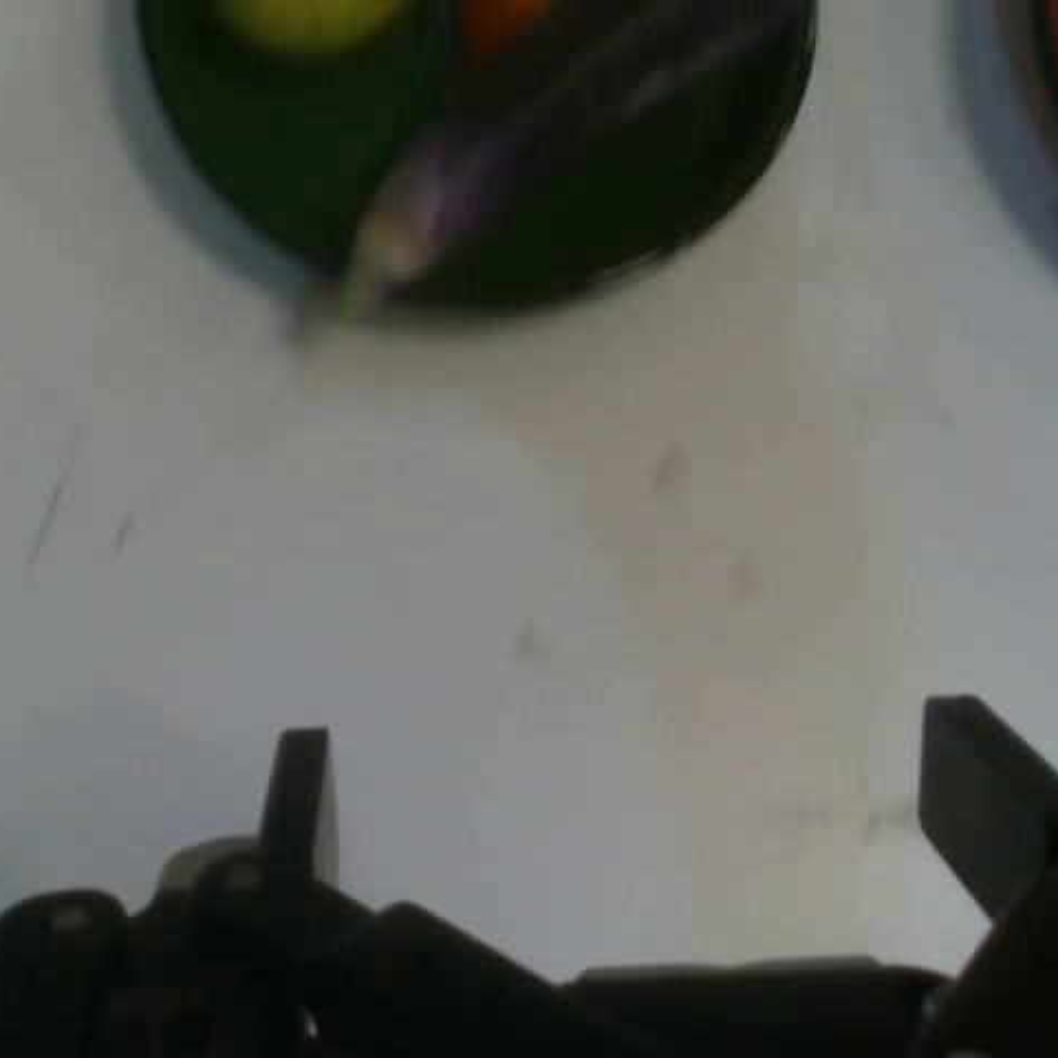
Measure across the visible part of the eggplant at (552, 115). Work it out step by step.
Real span ≈ 4.0 cm
Edge pixels: (507, 48), (581, 158)
Span in pixels = √((581 − 507)² + (158 − 48)²) = 133 px
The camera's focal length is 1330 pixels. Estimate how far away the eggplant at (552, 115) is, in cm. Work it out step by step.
Distance = focal length × real span ÷ span in pixels = 1330 × 4.0 ÷ 133 = 40.0 cm
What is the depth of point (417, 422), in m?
0.435
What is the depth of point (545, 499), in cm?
43.2
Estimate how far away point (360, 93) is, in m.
0.456
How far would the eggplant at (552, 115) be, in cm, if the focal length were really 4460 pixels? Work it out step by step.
Distance = focal length × real span ÷ span in pixels = 4460 × 4.0 ÷ 133 = 134.1 cm
